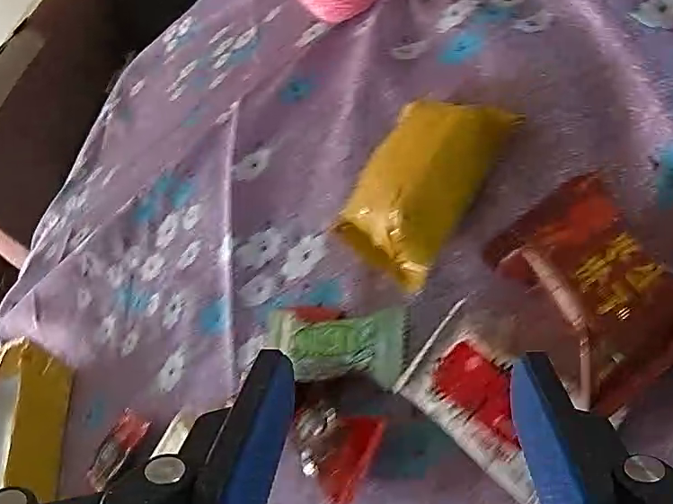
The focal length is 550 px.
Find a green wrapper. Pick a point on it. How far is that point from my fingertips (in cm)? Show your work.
Where the fingertips would meet: at (401, 372), depth ≈ 12.9 cm
Green wrapper: at (369, 347), depth ≈ 20.1 cm
Ahead = object depth - fingertip depth = 20.1 - 12.9 = 7.2 cm
Right of the fingertips ≈ -1.1 cm
Down from the fingertips ≈ 1.0 cm
Total distance = √(ahead² + right² + down²) = √(7.2² + (-1.1)² + 1.0²) = 7.4 cm
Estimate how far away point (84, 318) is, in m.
0.373
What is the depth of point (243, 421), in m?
0.091
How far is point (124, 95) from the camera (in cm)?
63.6
